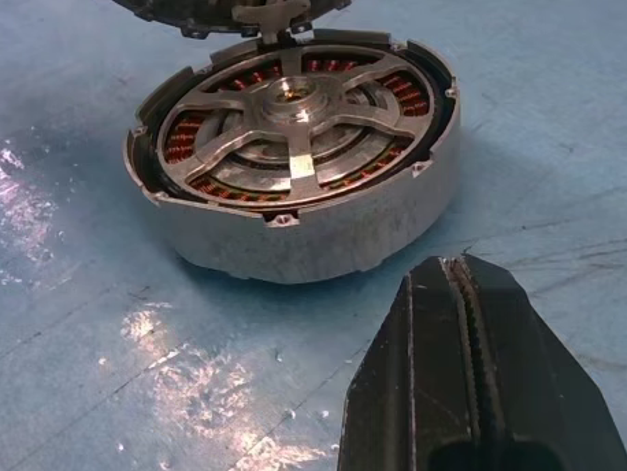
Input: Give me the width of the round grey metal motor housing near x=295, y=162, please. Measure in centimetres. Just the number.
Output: 8.5
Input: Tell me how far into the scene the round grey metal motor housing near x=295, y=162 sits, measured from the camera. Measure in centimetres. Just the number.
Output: 14.4
